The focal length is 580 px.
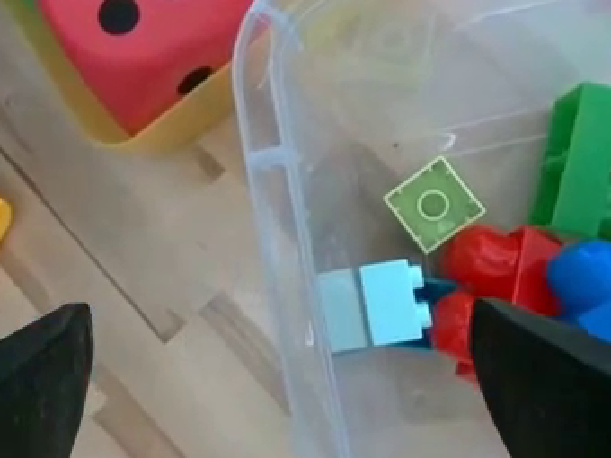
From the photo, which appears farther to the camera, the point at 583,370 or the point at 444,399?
the point at 444,399

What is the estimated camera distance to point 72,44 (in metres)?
0.223

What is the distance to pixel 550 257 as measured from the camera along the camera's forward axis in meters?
0.247

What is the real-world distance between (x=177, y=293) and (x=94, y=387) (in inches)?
2.73

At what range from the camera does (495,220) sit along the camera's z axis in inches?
11.36

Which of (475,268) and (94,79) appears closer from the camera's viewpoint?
(94,79)

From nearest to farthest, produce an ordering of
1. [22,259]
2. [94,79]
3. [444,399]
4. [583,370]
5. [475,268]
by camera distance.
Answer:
[583,370], [94,79], [475,268], [444,399], [22,259]

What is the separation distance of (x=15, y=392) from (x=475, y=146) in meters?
0.257

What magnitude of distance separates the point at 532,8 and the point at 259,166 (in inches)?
8.02

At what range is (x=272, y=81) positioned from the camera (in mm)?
158

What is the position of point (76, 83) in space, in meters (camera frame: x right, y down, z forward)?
(-0.101, -0.064, 0.248)

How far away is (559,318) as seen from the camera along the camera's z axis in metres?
0.240

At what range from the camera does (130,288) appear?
1.003ft

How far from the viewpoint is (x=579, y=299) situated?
0.229 meters

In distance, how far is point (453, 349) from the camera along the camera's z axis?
24.0cm

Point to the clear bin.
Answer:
(423, 22)

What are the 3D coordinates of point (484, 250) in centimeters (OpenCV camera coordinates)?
(7.2, 0.9, 24.8)

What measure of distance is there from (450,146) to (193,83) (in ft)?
0.422
